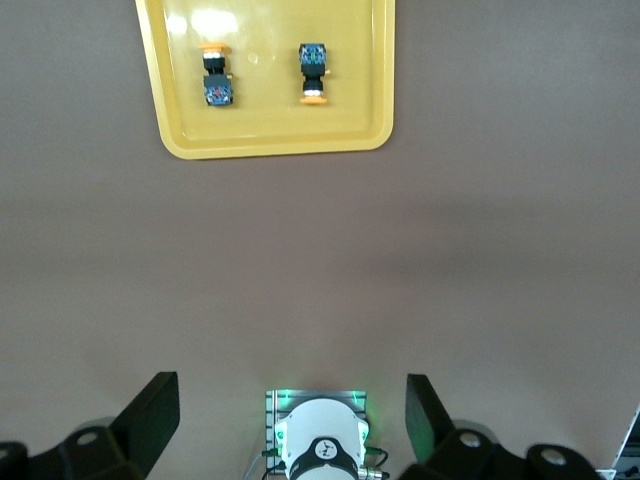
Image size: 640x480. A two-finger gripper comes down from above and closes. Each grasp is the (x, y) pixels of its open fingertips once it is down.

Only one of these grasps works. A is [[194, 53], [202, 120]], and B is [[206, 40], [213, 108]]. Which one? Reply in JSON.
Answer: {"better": "B", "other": "slips"}

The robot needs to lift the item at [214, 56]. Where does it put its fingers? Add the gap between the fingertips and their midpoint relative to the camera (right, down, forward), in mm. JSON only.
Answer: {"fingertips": [[199, 76], [239, 74]], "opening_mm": 56, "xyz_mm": [-145, -234, 544]}

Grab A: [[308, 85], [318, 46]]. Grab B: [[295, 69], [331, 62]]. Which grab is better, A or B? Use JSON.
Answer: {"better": "B", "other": "too_narrow"}

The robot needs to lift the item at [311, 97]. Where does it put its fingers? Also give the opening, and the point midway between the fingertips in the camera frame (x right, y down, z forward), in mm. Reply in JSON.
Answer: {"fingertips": [[294, 74], [331, 74]], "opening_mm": 53, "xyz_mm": [-14, -237, 548]}

